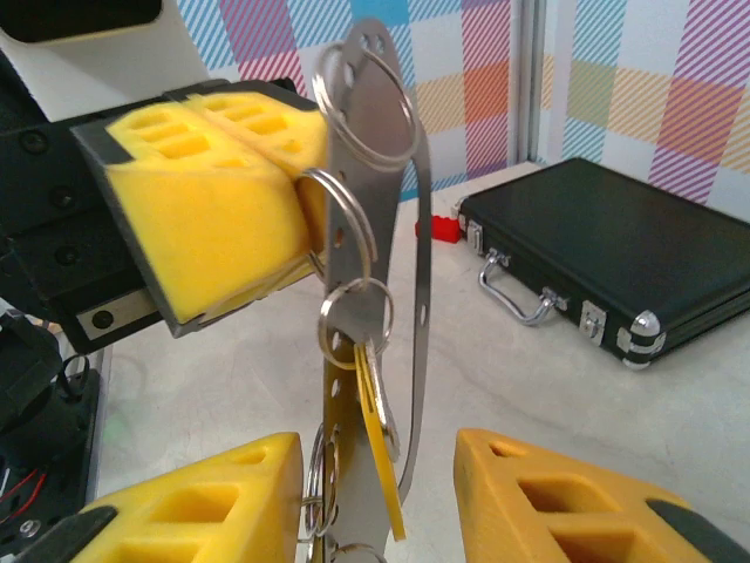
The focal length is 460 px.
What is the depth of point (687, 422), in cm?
37.5
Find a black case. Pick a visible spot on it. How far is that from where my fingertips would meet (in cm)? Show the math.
Where the fingertips would meet: at (376, 456), depth ≈ 9.3 cm
Black case: at (641, 264), depth ≈ 44.1 cm
Forward = object depth - fingertip depth = 44.1 - 9.3 = 34.8 cm
Right of the fingertips ≈ 26.1 cm
Down from the fingertips ≈ -5.3 cm
Distance = sqrt(forward^2 + right^2 + down^2) = sqrt(34.8^2 + 26.1^2 + (-5.3)^2) = 43.8 cm
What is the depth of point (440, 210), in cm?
71.9
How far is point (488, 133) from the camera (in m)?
0.827
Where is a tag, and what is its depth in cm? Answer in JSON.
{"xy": [383, 466], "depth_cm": 9.0}
